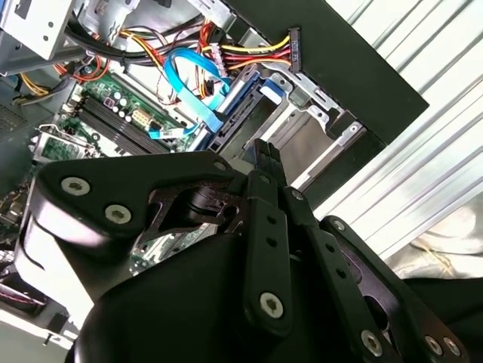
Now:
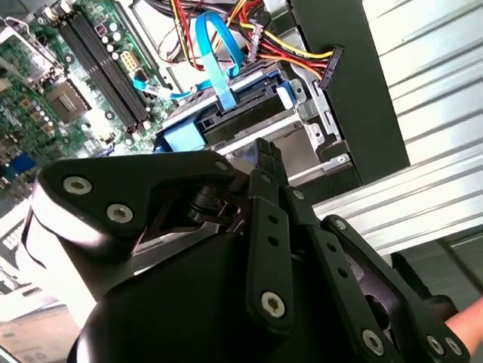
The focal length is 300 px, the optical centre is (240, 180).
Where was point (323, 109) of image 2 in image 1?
[311, 89]
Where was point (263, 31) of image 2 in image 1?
[220, 47]
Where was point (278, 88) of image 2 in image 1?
[261, 89]
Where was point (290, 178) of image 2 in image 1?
[310, 167]
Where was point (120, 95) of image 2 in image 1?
[146, 149]
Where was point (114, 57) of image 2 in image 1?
[127, 119]
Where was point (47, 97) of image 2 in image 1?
hidden
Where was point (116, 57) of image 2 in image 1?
[129, 119]
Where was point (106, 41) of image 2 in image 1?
[116, 109]
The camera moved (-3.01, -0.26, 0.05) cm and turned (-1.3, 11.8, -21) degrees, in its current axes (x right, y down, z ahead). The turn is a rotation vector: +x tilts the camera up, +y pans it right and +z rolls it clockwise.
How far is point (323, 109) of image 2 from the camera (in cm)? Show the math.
Match in image 1: (311, 89)
Lens distortion: small
Corrected for the turn = (311, 89) rotated by (1.3, -11.8, 21) degrees = (277, 105)
Disparity in x = 277 − 323 = -46 px
Pixels from centre = 277 − 240 = 37 px
Depth = (focal length × move right − pixels from centre × move ahead) ÷ disparity = (300 × (-3.01) − 37 × 0.05) ÷ (-46) = (-903 − 1.85) ÷ (-46) = -904.85 ÷ (-46) = 19.7 cm
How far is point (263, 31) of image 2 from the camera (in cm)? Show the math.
Match in image 1: (220, 47)
Lens distortion: small
Corrected for the turn = (220, 47) rotated by (1.3, -11.8, 21) degrees = (210, 27)
Disparity in x = 210 − 263 = -53 px
Pixels from centre = 210 − 240 = -30 px
Depth = (focal length × move right − pixels from centre × move ahead) ÷ disparity = (300 × (-3.01) − (-30) × 0.05) ÷ (-53) = (-903 − (-1.5)) ÷ (-53) = -901.5 ÷ (-53) = 17.0 cm
